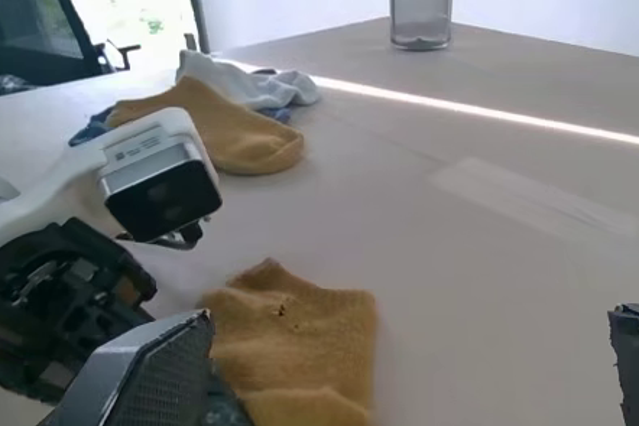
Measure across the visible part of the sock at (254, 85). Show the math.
Physical size ~ 13.8 cm
Endpoints: (178, 71), (318, 98)
Apparent size = sqrt((318 - 178)**2 + (98 - 71)**2) = 143 px
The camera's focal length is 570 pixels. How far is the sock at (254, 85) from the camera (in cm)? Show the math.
Depth = focal length * physical size / apparent size = 570 * 13.8 / 143 = 55.0 cm
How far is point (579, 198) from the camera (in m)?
0.383
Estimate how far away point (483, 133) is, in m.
0.488
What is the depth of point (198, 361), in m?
0.095
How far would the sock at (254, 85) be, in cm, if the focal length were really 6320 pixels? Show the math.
Depth = focal length * physical size / apparent size = 6320 * 13.8 / 143 = 609.9 cm
